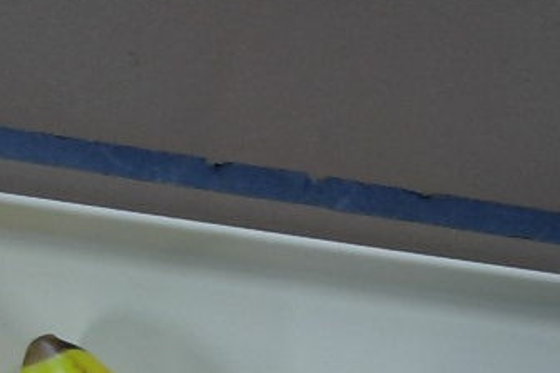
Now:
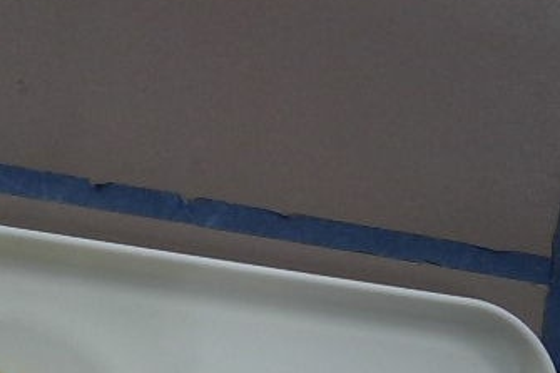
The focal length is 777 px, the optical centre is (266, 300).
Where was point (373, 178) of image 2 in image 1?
[526, 151]
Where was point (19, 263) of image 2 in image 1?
[130, 251]
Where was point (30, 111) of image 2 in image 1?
[141, 84]
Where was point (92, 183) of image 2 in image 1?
[209, 162]
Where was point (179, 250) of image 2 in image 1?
[306, 235]
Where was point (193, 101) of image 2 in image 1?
[319, 69]
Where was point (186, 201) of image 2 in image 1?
[313, 181]
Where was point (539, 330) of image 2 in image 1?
out of view
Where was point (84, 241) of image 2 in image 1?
[203, 226]
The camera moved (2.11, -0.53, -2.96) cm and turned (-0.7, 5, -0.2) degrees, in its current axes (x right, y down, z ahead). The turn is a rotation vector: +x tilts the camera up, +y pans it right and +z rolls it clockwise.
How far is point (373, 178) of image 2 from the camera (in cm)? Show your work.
Same point in image 1: (526, 151)
Lens distortion: small
With the camera's turn undone = (526, 151) rotated by (0.7, -5, 0.2) degrees = (454, 146)
Shift in x = 454 - 373 = 81 px
Pixels from centre = 454 - 266 = 188 px
Depth = (focal length × move right - pixels from centre × move ahead) / shift = (777 × 2.11 - 188 × (-2.96)) / 81 = (1639.47 - (-556.48)) / 81 = 2195.95 / 81 = 27.1 cm
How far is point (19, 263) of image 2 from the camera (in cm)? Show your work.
Same point in image 1: (130, 251)
Lens distortion: small
With the camera's turn undone = (130, 251) rotated by (0.7, -5, 0.2) degrees = (59, 240)
Shift in x = 59 - 19 = 40 px
Pixels from centre = 59 - 266 = -207 px
Depth = (focal length × move right - pixels from centre × move ahead) / shift = (777 × 2.11 - (-207) × (-2.96)) / 40 = (1639.47 - 612.72) / 40 = 1026.75 / 40 = 25.7 cm
